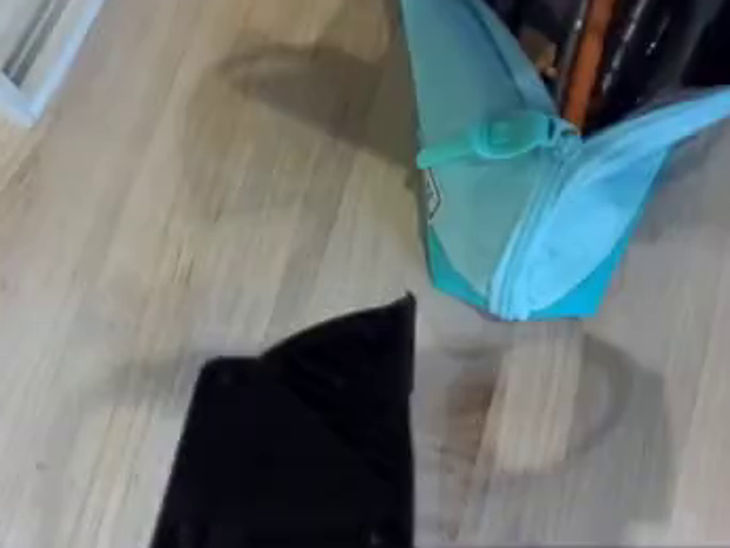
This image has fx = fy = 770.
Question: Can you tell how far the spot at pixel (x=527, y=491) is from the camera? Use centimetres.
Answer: 33.8

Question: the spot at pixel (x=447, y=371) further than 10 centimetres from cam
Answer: yep

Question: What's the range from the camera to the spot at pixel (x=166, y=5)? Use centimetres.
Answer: 38.1

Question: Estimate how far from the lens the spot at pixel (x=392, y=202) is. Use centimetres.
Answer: 36.3

